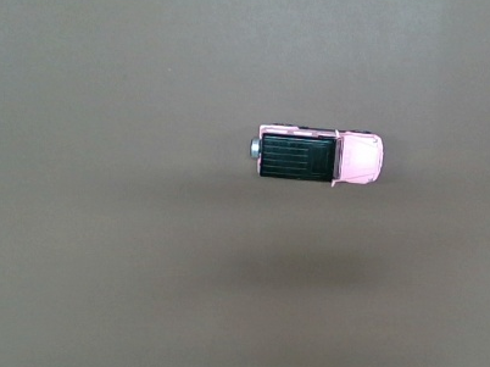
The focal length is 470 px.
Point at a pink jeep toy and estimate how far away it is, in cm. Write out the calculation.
Location: (298, 153)
Endpoints: (314, 179), (318, 128)
Span in the image = sqrt((318 - 314)**2 + (179 - 128)**2) = 51 px
Actual span ~ 4.9 cm
Depth = focal length * actual span / span in the image = 470 * 4.9 / 51 = 45.2 cm
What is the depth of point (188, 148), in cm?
49.8
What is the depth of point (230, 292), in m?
0.54
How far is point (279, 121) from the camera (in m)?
0.49
